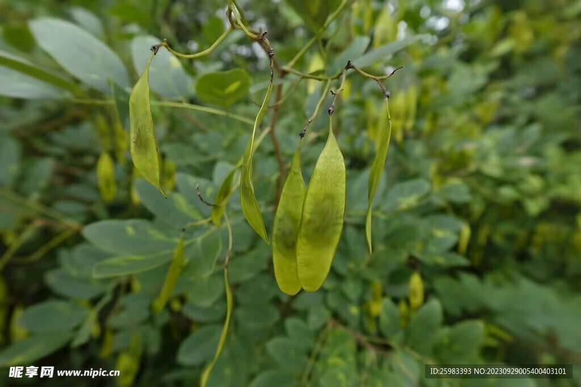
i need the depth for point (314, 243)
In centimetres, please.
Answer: 19.2 cm
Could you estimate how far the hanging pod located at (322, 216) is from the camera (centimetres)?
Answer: 18.7 cm
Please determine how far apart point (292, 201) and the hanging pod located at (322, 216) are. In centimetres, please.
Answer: 1.4 cm
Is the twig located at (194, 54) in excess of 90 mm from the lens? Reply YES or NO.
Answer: YES
